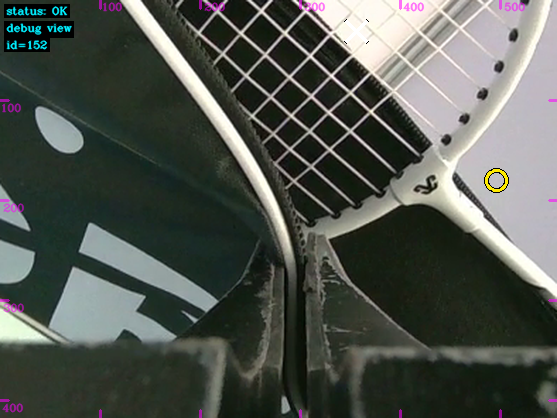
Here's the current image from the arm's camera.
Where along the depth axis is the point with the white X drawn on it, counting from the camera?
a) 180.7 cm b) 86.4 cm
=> b
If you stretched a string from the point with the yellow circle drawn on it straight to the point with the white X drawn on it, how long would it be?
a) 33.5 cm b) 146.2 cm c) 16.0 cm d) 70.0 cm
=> a
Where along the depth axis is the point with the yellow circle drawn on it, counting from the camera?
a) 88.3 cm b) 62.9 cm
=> a
